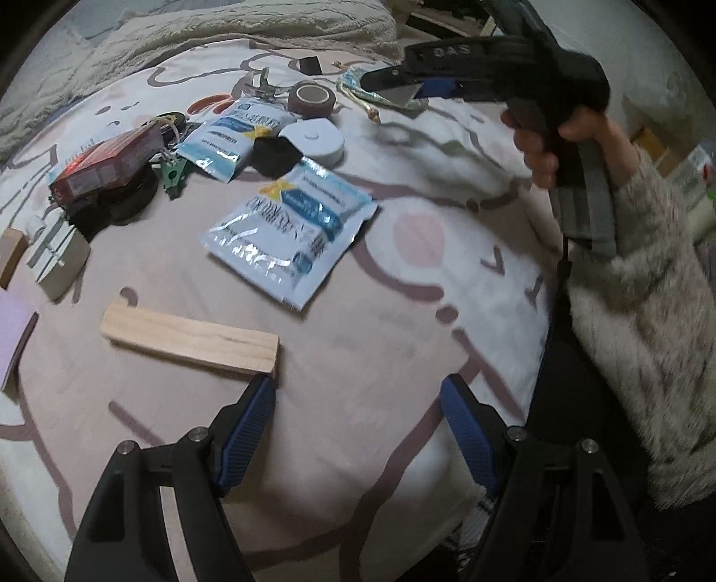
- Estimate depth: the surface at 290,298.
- Roughly 5.1 inches
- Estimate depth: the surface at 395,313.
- Roughly 5.8 inches
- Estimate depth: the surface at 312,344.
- Roughly 5.2 inches
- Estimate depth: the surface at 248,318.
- Roughly 5.1 inches
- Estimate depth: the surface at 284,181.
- Roughly 6.0 inches
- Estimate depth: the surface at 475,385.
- Roughly 5.6 inches
